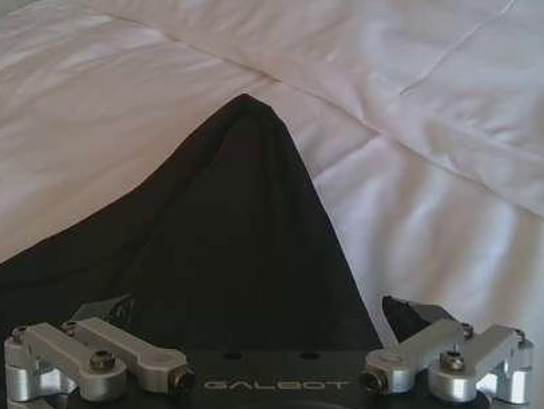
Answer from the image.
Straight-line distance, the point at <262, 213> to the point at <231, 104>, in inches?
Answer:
4.2 in
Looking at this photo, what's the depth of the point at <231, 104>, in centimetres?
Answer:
39.2 cm
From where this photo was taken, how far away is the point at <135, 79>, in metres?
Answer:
0.648 m
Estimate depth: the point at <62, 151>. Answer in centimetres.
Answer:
54.4 cm
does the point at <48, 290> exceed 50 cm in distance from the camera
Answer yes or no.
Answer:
no
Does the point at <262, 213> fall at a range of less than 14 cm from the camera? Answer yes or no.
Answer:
no
